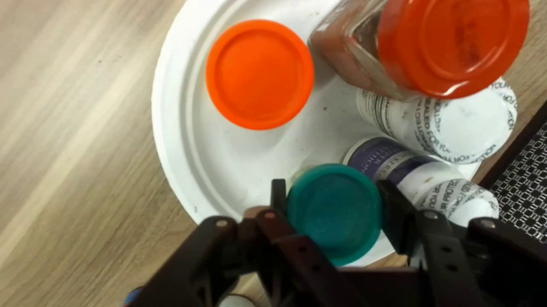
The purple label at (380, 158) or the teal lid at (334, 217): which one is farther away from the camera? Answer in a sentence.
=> As for the purple label at (380, 158) and the teal lid at (334, 217), the farther away is the purple label.
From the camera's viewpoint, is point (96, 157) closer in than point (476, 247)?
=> no
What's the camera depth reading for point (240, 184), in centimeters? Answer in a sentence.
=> From the lens, point (240, 184) is about 22.2 centimetres away.
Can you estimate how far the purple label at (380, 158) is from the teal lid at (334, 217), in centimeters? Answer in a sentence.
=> distance from the teal lid at (334, 217) to the purple label at (380, 158) is roughly 5.1 centimetres
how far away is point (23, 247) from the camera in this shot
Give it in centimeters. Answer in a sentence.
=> Measured from the camera, point (23, 247) is 22.3 centimetres away.
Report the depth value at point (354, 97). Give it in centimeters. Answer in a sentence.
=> As far as I can tell, point (354, 97) is 21.0 centimetres from the camera.
